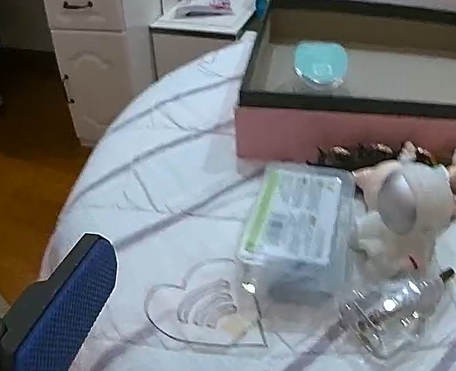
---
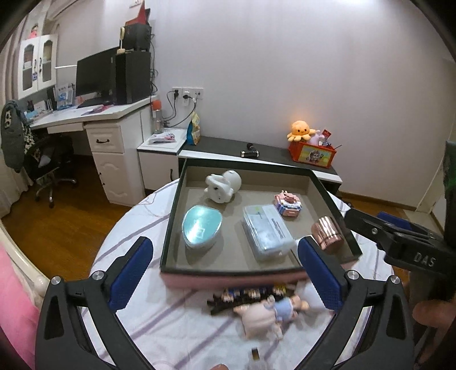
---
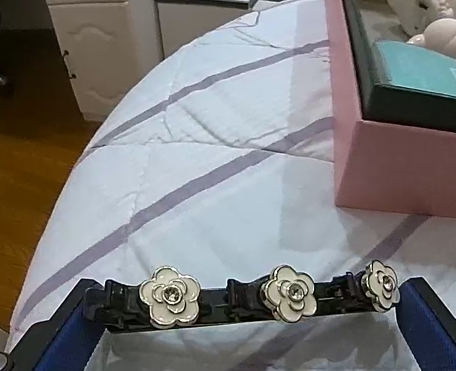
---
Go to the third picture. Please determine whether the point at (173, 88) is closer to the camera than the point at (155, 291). No.
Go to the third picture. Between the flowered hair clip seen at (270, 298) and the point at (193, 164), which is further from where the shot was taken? The point at (193, 164).
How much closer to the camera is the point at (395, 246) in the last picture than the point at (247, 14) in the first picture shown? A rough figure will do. 116 cm.
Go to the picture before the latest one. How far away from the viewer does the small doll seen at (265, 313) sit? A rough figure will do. 15 cm.
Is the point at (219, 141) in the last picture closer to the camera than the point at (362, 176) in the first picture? Yes.
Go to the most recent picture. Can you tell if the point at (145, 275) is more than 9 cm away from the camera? Yes.
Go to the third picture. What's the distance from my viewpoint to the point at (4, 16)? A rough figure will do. 174 cm.
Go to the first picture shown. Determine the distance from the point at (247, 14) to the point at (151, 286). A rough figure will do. 122 cm.
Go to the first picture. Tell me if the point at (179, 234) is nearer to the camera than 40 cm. Yes.
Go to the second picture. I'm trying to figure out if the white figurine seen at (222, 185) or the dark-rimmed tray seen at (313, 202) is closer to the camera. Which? The white figurine.
